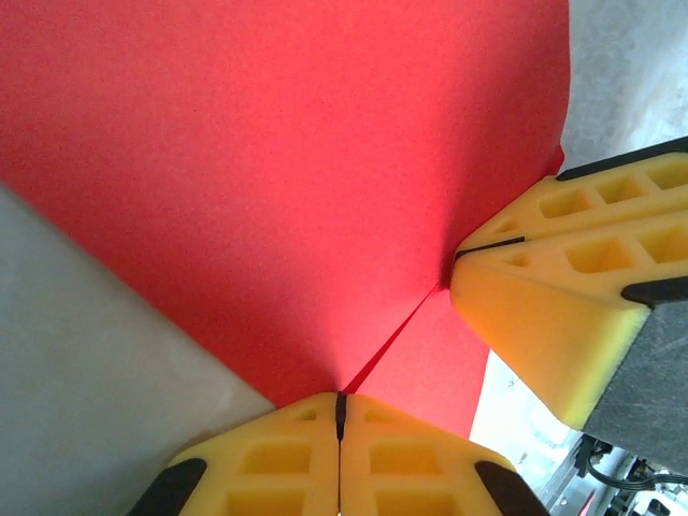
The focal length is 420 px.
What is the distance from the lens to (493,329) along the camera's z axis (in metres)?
0.098

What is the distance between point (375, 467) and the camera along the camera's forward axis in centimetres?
7.2

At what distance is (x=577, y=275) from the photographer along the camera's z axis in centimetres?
8.0

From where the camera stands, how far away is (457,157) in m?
0.092

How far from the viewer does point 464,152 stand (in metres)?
0.093

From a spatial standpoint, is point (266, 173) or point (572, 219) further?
point (572, 219)

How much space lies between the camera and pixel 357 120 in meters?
0.070

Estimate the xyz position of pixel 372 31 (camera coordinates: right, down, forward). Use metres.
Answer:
(0.006, -0.036, 0.066)

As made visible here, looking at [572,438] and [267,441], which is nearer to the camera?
[267,441]

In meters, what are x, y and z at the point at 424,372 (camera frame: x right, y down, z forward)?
(0.024, 0.031, 0.117)

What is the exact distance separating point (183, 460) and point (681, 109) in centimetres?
24.6

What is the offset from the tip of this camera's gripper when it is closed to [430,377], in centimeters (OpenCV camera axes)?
(2.6, -0.1, 2.7)

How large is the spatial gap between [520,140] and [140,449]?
106 millimetres

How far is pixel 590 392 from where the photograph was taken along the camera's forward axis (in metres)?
0.082

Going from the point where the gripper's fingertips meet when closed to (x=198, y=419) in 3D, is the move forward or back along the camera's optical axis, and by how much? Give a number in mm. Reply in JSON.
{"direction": "back", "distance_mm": 23}

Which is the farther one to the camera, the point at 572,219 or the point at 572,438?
the point at 572,438

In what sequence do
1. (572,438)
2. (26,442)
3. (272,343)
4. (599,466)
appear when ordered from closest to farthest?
1. (26,442)
2. (272,343)
3. (572,438)
4. (599,466)

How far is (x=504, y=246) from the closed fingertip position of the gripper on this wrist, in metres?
0.053

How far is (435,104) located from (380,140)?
0.051 ft

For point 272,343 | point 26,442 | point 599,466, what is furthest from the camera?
point 599,466

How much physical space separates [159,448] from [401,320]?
57mm

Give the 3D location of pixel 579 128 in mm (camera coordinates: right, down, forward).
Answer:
(75, -41, 129)

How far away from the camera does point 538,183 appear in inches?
4.56

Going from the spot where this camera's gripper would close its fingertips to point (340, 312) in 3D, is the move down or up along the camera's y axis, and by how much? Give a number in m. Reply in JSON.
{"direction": "up", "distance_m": 0.024}

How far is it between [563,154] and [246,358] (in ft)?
0.363

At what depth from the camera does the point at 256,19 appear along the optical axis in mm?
53
